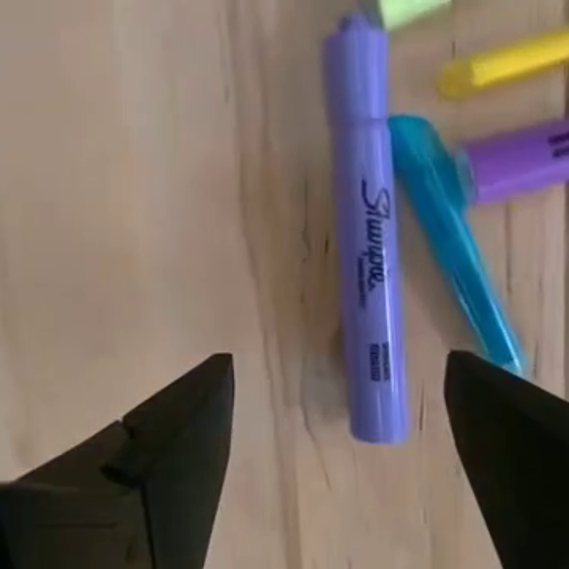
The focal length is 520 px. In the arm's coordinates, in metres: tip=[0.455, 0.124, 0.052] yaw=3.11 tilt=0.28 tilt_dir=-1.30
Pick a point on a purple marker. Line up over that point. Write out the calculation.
Purple marker: at (356, 48)
Spot straight below the gripper: (344, 335)
Offset right in the image ≈ 0.002 m
Offset up in the image ≈ 0.079 m
Image right, in the arm's axes = (cos(yaw), sin(yaw)) = (cos(3.11), sin(3.11)) = (-1.000, 0.032)
Image up, in the arm's axes = (-sin(yaw), cos(yaw)) = (-0.032, -1.000)
Move = offset right × image right + offset up × image up = 0.002 × (-1.000, 0.032) + 0.079 × (-0.032, -1.000) = (-0.005, -0.079) m
New position = tip + move = (0.455, 0.124) + (-0.005, -0.079) = (0.450, 0.045) m
Length of the move = √((-0.005)² + (-0.079)²) = 0.079 m
Lined up before the move (within 0.02 m)? 0.079 ≥ 0.02, so no
